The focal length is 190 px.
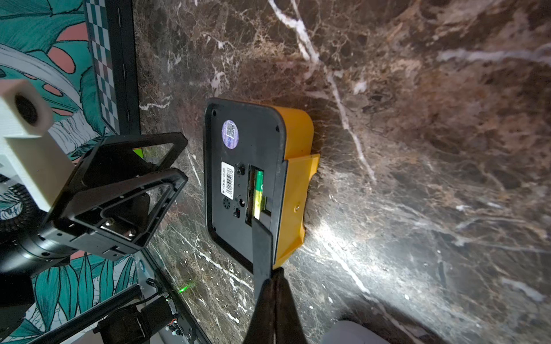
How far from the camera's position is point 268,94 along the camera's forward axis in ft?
0.59

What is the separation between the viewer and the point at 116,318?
1.356 feet

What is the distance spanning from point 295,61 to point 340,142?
72 mm

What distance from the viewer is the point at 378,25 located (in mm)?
118

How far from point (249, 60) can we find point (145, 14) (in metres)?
0.24

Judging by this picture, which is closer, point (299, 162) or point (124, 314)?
point (299, 162)

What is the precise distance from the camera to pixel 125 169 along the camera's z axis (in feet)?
0.70

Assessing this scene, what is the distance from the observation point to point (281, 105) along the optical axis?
174 mm

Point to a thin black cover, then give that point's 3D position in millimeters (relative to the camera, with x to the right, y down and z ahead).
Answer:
(262, 247), at (-5, 33, 97)

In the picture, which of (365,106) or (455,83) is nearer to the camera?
(455,83)

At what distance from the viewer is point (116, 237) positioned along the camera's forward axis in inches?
6.58

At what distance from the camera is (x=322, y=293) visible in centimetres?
18.9

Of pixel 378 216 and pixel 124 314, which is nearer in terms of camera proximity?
pixel 378 216

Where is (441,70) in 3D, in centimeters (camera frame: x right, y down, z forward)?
(9.2, -5.4, 10.5)

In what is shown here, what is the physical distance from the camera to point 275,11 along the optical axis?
0.521 feet

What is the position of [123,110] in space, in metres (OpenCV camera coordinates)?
(-0.286, -0.119, 0.369)

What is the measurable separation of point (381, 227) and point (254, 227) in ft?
0.32
